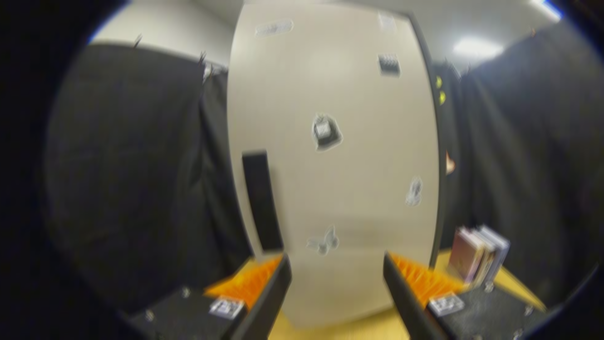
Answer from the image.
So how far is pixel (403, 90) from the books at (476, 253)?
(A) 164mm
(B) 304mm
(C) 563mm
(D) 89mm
(C)
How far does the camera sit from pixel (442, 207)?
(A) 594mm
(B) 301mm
(B)
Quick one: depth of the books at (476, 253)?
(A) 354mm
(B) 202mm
(A)
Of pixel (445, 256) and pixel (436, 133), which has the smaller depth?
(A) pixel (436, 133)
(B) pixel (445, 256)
(A)
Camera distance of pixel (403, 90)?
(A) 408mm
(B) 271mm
(B)
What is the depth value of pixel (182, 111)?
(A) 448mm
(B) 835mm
(B)
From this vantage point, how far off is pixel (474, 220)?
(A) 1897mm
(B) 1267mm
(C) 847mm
(C)
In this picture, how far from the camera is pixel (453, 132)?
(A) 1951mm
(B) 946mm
(B)
